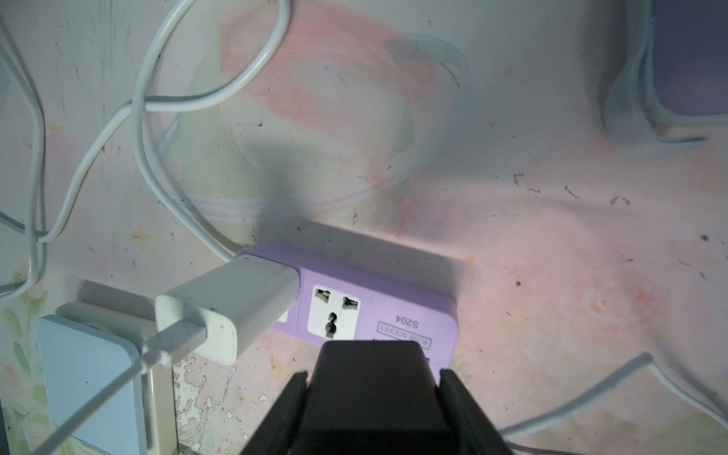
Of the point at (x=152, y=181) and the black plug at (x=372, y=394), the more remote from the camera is the point at (x=152, y=181).
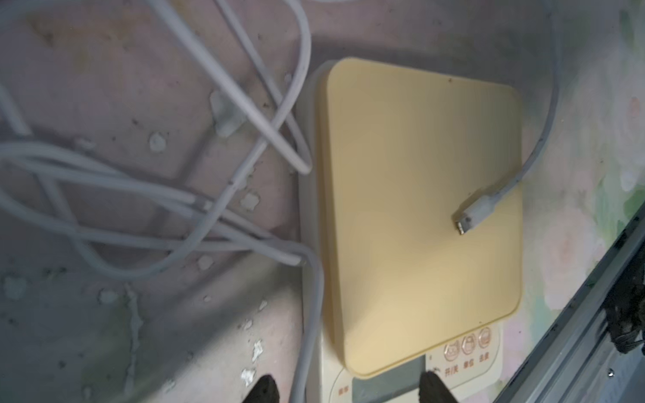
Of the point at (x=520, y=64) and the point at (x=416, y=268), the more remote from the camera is the point at (x=520, y=64).
